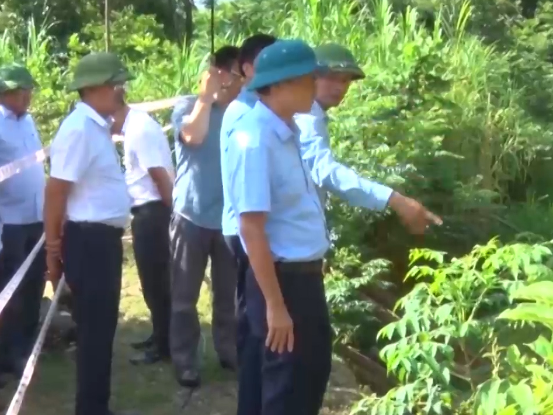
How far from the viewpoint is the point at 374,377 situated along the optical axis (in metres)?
5.73

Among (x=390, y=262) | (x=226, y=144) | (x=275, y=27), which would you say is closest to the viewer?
(x=226, y=144)

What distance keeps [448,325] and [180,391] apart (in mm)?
2354

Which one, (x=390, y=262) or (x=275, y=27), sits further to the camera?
(x=275, y=27)

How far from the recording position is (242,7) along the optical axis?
10525 millimetres

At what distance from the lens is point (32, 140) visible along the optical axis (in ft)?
18.0

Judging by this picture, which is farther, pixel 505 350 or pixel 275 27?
pixel 275 27

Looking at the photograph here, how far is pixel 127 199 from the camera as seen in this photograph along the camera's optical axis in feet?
13.5

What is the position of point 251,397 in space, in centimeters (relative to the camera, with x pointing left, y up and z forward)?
(11, -81, 426)

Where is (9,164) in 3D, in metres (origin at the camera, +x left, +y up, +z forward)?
(1.23, 0.20, 4.55)

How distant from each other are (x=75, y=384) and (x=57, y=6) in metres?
13.0

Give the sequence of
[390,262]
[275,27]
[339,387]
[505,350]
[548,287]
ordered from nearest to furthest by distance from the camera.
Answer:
[548,287] → [505,350] → [339,387] → [390,262] → [275,27]

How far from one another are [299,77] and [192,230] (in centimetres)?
172

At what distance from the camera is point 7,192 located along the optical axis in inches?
204

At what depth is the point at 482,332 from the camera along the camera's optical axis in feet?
10.2

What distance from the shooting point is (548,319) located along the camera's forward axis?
2084mm

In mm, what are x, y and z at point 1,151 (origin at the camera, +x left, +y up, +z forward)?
(1440, 292, 5180)

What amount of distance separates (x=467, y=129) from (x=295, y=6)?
6.20ft

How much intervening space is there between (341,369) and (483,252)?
247 cm

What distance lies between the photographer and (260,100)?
3462 mm

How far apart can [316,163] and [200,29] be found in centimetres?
867

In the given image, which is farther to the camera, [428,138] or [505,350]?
[428,138]

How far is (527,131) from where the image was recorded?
959 centimetres
